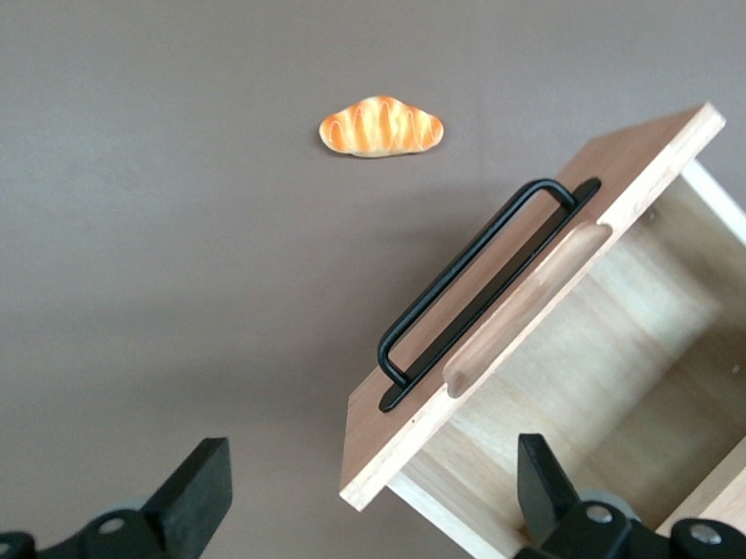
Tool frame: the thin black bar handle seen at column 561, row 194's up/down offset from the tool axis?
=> up: 71 mm
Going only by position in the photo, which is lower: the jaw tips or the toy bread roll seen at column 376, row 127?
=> the jaw tips
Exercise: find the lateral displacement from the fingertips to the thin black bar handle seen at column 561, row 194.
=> right: 111 mm
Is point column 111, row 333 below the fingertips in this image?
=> no
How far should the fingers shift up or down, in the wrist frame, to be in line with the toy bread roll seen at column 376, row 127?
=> up: 136 mm
